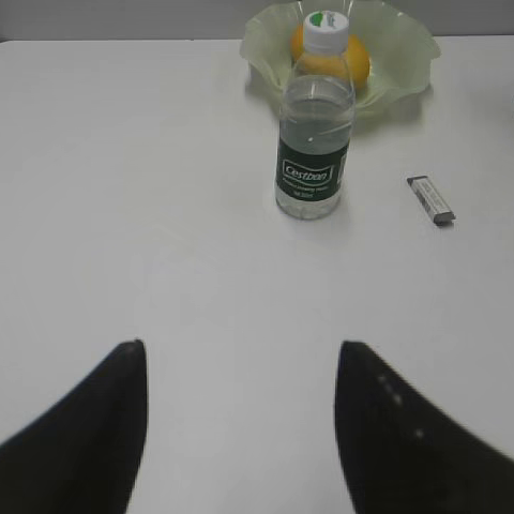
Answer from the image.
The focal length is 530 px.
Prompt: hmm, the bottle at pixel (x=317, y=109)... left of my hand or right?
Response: right

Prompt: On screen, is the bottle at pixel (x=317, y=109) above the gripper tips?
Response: yes

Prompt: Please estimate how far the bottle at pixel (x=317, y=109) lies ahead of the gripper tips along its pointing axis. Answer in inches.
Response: 11.9 in

